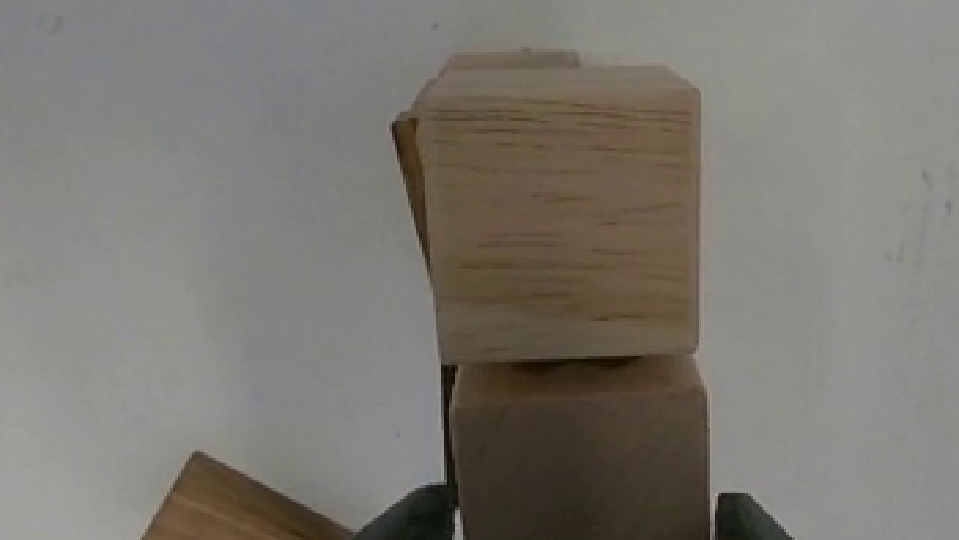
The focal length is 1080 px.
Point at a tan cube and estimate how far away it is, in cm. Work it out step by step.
Location: (582, 459)
Endpoints: (462, 494), (708, 482)
Size in the image = √((708 - 462)² + (494 - 482)²) = 246 px
Real size ≈ 3.0 cm
Distance = focal length · real size / size in the image = 1080 · 3.0 / 246 = 13.2 cm
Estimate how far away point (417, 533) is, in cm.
12.7
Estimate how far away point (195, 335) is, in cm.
28.8
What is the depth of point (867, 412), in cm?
31.2
